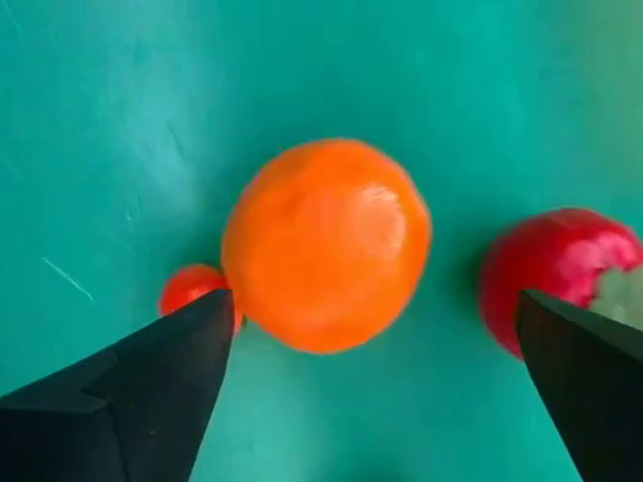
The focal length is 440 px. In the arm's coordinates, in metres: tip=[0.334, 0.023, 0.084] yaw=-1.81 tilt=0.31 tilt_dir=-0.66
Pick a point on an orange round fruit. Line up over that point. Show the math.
Orange round fruit: pixel (328, 233)
Going straight down, the gripper lands at: (365, 291)
Gap right in the image ≈ -0.012 m
Gap up in the image ≈ 0.018 m
Image right, in the arm's axes = (cos(yaw), sin(yaw)) = (cos(-1.81), sin(-1.81)) = (-0.237, -0.972)
Image up, in the arm's axes = (-sin(yaw), cos(yaw)) = (0.972, -0.237)
Move = gap right × image right + gap up × image up = -0.012 × (-0.237, -0.972) + 0.018 × (0.972, -0.237) = (0.020, 0.007) m
New position = tip + move = (0.334, 0.023) + (0.020, 0.007) = (0.354, 0.030) m
Distance to move = √(0.020² + 0.007²) = 0.021 m
Lined up to begin with (within 0.02 m)? 0.021 ≥ 0.02, so no
